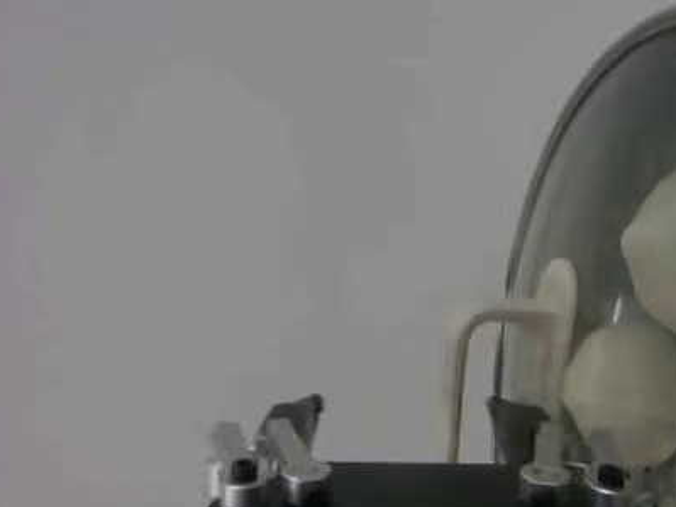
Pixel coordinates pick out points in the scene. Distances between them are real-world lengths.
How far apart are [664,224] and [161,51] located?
0.415 m

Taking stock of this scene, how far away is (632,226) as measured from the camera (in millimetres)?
227

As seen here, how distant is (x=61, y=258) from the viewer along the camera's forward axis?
489 millimetres

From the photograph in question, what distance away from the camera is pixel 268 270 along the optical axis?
486 millimetres

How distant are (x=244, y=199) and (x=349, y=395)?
0.639 feet

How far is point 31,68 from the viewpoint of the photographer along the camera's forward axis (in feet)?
1.586

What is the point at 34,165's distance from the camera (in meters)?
0.486

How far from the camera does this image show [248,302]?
488 mm

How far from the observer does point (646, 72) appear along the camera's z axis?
0.205m

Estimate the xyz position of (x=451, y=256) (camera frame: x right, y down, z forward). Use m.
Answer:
(0.100, 0.003, 0.484)

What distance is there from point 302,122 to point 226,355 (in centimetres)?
21.0

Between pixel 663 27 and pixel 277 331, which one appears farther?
pixel 277 331

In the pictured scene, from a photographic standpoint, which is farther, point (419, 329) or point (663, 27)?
point (419, 329)

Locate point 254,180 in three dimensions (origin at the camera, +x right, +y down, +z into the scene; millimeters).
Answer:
(-69, -61, 484)

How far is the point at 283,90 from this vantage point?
18.92 inches

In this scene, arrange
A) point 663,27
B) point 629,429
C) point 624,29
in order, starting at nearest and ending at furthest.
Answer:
point 663,27, point 629,429, point 624,29

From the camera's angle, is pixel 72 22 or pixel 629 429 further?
pixel 72 22

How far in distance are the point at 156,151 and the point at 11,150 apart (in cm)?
11.8

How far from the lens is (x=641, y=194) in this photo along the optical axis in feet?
0.880

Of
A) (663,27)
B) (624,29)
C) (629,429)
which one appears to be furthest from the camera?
(624,29)

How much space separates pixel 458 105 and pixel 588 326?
0.806 ft

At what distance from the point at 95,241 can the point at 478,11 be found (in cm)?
37.9

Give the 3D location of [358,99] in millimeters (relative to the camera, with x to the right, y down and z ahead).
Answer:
(18, -131, 480)
